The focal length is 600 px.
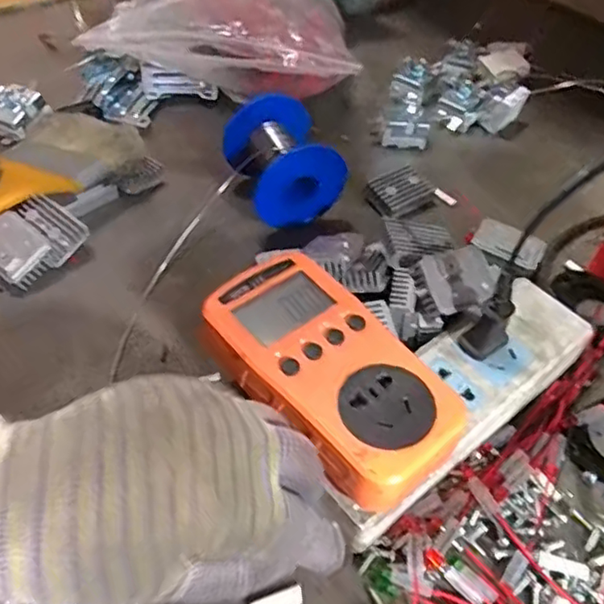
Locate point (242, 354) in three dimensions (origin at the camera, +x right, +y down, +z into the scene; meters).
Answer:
(-0.027, 0.024, 0.272)

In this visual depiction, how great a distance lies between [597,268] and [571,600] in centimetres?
21.6

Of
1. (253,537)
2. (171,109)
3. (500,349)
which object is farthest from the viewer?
(171,109)

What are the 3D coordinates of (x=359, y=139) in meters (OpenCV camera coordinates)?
(0.047, -0.132, 0.488)

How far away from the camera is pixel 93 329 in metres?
0.373

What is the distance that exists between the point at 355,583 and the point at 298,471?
3.24 inches

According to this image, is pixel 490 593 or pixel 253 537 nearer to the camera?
pixel 253 537

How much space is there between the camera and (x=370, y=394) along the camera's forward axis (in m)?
0.263

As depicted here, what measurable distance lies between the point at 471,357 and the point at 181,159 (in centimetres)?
27.7

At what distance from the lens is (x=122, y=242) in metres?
0.395

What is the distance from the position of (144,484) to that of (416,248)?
0.213m

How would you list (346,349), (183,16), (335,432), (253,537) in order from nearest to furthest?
(253,537) < (335,432) < (346,349) < (183,16)

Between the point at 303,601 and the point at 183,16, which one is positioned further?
the point at 183,16

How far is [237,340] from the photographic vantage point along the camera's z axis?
0.910ft

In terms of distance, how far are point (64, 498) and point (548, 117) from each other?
490 millimetres

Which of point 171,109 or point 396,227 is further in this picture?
point 171,109

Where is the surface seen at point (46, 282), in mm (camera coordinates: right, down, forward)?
(-156, -12, 367)

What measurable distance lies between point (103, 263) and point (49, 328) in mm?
51

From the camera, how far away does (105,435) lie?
0.672ft

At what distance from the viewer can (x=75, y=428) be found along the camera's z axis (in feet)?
0.687

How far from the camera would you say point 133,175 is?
0.414 metres

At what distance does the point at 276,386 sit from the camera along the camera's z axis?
26.3 cm

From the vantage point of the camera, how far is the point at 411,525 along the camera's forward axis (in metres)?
0.282
